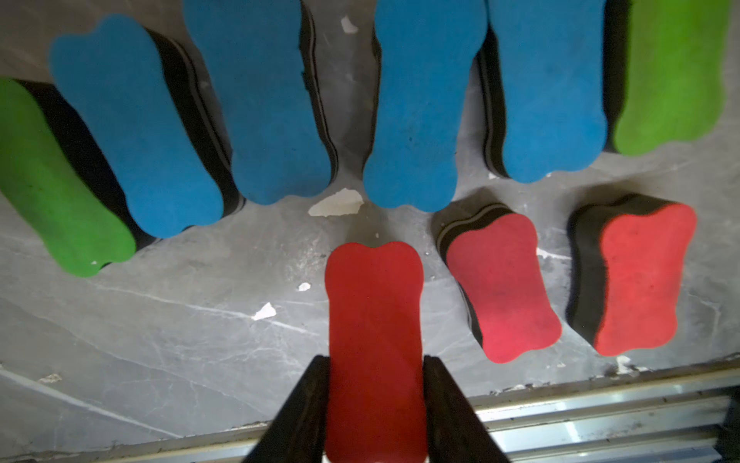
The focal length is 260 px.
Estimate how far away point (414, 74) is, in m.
0.090
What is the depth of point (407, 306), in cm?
9.3
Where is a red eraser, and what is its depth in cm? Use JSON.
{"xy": [376, 413], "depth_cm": 8.0}
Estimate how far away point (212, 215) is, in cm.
10.5
